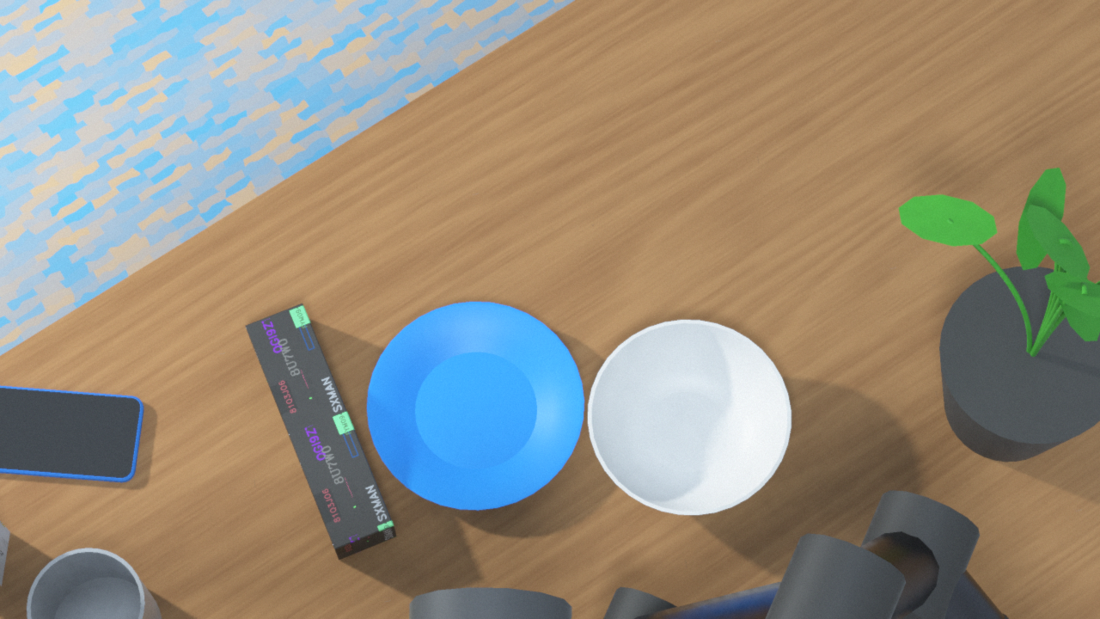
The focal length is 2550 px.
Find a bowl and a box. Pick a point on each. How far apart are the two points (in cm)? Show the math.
Bowl: pixel (689, 417), depth ≈ 208.2 cm
Box: pixel (320, 432), depth ≈ 204.4 cm
Difference across the image ≈ 29.8 cm
Depth difference = 208.2 - 204.4 = 3.8 cm
Total distance = √(difference across the image² + depth difference²) = √(29.8² + 3.8²) = 30.0 cm
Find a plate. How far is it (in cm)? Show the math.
Location: (475, 406)
Edge pixels: (367, 405), (583, 405)
Size in pixels = 583 - 367 = 216 px
Actual size ≈ 17.6 cm
Distance = focal length × actual size / size in pixels = 2550 × 17.6 / 216 = 207.8 cm
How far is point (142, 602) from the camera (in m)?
1.946
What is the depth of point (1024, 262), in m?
1.743
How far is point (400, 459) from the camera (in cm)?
206.0
